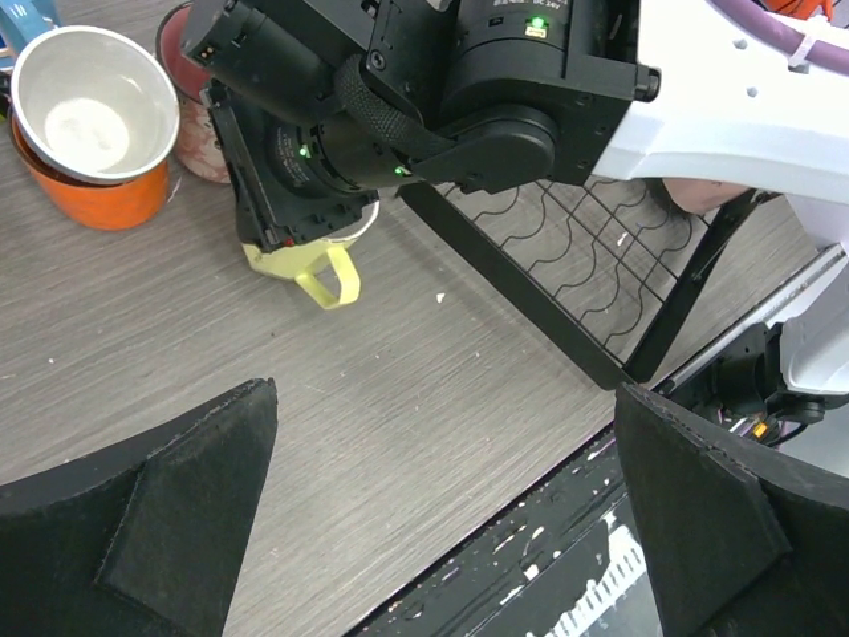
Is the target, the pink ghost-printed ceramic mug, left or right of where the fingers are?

left

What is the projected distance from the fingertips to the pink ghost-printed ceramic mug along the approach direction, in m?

~0.293 m

